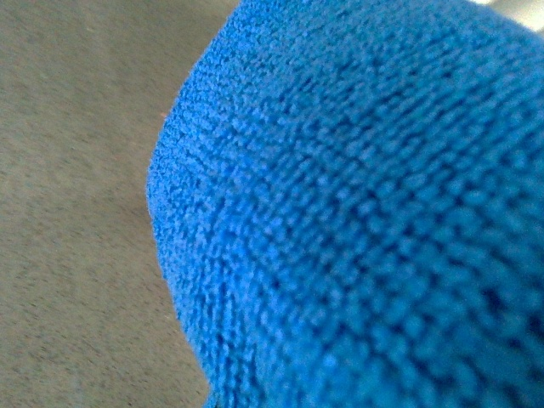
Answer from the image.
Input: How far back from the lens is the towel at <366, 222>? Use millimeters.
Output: 80
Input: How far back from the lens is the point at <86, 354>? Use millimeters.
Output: 329
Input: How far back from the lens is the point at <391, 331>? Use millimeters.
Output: 68
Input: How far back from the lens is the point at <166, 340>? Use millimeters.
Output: 353
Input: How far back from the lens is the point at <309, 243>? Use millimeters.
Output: 85
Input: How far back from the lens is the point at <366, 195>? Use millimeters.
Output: 82
